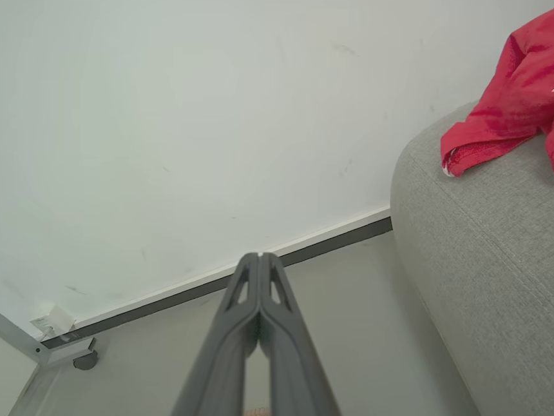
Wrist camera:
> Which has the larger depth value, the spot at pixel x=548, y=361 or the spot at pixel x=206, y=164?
The spot at pixel x=206, y=164.
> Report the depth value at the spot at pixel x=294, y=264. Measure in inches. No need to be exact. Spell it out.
Thirty-three inches.
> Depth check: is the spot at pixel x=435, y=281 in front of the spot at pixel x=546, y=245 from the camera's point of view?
No.
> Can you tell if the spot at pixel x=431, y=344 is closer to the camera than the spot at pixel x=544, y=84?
No.
